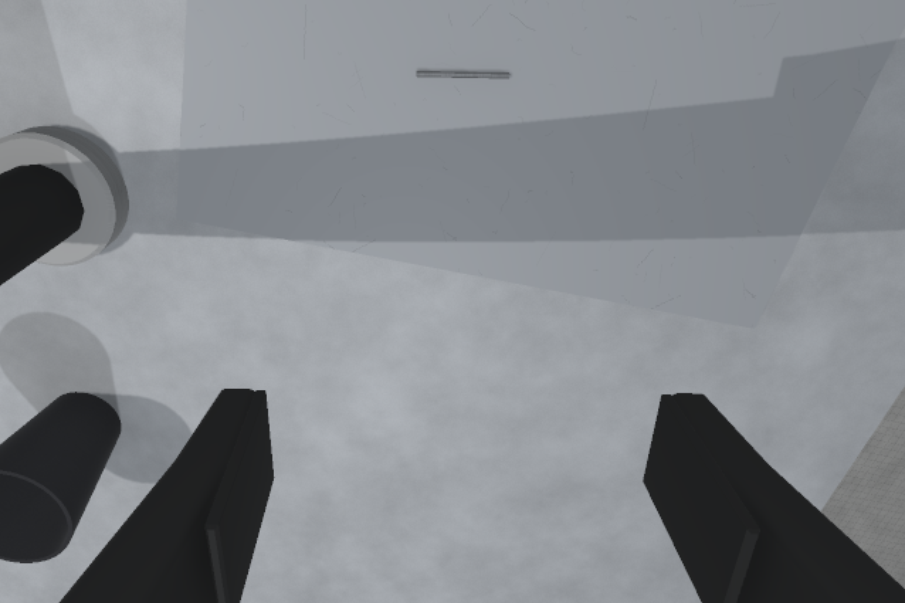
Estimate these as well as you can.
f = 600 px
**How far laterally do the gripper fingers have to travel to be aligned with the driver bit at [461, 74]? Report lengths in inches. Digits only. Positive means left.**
-1.0

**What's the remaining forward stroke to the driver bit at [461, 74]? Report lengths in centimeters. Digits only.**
29.6

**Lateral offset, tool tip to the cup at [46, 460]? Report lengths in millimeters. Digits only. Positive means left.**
+246

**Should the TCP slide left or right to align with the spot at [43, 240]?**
left

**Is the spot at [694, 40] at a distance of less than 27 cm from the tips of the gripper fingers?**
no

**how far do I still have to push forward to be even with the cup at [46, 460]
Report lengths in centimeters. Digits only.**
23.1

